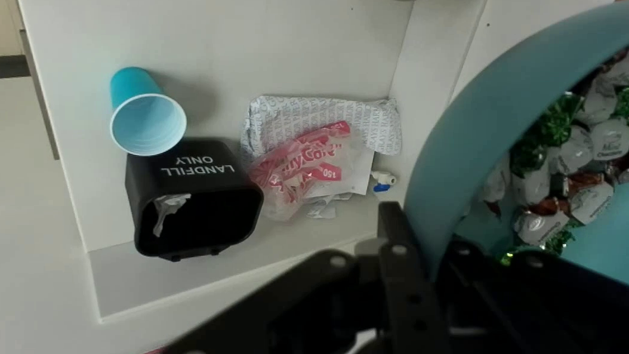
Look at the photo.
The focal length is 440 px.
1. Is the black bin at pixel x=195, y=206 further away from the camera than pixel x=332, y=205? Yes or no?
No
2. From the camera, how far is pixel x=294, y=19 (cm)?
~73.9 centimetres
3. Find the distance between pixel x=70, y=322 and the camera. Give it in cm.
~71.1 centimetres
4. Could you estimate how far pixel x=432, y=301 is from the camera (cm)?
~9.5 centimetres
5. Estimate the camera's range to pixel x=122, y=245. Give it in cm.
~84.4 centimetres
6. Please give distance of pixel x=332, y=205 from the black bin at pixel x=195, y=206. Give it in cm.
~32.9 centimetres
